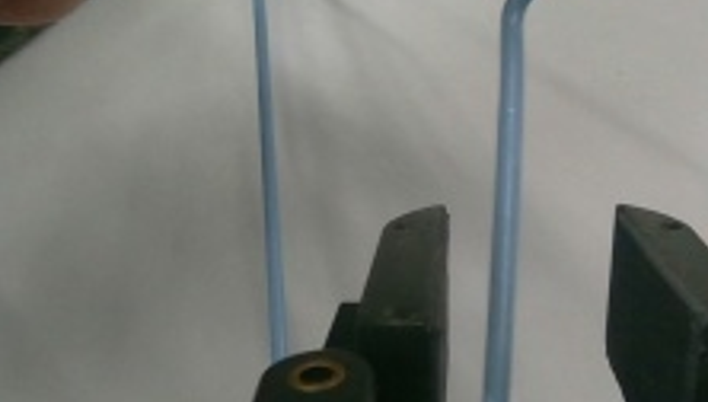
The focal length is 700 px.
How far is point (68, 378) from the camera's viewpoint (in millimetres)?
245

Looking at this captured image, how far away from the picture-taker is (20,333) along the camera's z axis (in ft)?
0.849

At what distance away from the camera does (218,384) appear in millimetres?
228

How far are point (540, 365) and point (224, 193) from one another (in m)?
0.128

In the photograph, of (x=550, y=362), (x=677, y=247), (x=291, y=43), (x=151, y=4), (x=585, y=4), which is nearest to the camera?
(x=677, y=247)

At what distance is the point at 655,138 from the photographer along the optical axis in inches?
8.56

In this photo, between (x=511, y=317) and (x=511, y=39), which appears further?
(x=511, y=39)

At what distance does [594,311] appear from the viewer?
20.0 centimetres

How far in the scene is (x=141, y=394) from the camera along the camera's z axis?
23.5 cm

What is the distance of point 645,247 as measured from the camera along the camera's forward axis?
0.289 feet

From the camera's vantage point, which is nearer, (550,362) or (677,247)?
(677,247)

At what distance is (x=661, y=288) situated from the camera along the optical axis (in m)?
0.081

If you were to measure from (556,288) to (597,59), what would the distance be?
0.283ft

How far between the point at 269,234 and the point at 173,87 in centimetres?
8.0

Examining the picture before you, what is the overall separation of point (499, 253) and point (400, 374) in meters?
0.146

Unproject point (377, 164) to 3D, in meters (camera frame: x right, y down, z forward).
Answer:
(0.009, -0.013, 0.245)

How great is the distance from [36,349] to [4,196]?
6.7cm

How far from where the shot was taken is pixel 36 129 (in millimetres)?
297

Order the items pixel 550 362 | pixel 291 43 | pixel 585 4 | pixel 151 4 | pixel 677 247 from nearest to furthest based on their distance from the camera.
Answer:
pixel 677 247, pixel 550 362, pixel 585 4, pixel 291 43, pixel 151 4

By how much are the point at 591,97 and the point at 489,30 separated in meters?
0.048

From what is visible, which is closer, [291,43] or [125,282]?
[125,282]

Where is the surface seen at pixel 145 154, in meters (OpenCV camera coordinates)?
(-0.076, -0.017, 0.277)

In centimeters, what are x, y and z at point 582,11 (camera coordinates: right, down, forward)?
(8.3, -7.0, 24.7)
